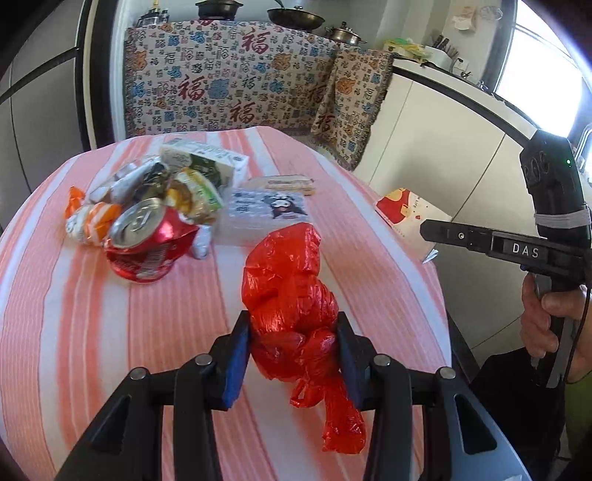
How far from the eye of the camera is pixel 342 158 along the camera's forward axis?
3.391ft

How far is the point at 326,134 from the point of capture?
105.8 cm

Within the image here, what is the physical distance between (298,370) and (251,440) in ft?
0.272

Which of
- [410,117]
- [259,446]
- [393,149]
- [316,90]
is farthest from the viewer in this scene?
[316,90]

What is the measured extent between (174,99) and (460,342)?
4.915 feet

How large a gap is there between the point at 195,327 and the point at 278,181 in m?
0.196

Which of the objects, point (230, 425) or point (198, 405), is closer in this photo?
point (198, 405)

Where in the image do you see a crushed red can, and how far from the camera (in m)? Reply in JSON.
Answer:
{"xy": [148, 241], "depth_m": 0.137}

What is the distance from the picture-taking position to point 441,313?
0.712 feet

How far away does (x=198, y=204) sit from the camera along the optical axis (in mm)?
192

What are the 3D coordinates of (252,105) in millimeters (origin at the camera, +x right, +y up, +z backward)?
(-180, 679, -860)

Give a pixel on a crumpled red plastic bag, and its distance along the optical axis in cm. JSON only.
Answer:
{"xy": [285, 281], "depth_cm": 9.6}

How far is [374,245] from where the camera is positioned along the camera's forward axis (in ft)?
0.853

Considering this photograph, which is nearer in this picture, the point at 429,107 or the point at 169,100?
the point at 429,107

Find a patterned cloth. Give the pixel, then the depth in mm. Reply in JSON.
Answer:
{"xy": [229, 81], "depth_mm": 725}

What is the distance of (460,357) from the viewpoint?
25.19 inches

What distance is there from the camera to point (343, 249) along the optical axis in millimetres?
246

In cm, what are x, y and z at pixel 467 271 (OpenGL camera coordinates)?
(59.3, -5.4, -59.6)

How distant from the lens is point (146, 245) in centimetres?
13.8

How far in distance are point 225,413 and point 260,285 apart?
101mm

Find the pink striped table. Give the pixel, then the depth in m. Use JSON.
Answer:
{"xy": [111, 352], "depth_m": 0.121}
